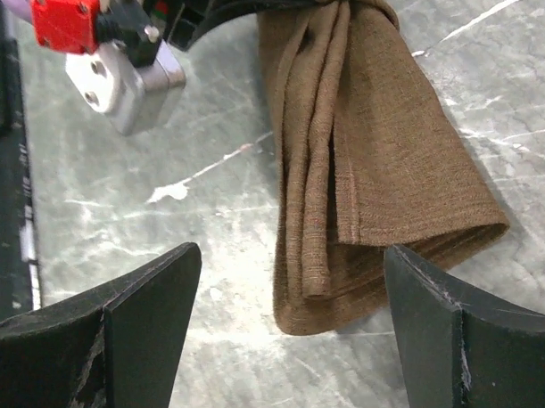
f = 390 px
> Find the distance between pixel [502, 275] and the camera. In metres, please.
I'd say 0.184 metres.
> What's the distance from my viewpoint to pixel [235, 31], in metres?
Pixel [235, 31] sits about 0.304 metres away.
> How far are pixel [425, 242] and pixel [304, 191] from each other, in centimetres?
~6.5 centimetres
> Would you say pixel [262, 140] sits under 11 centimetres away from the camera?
no
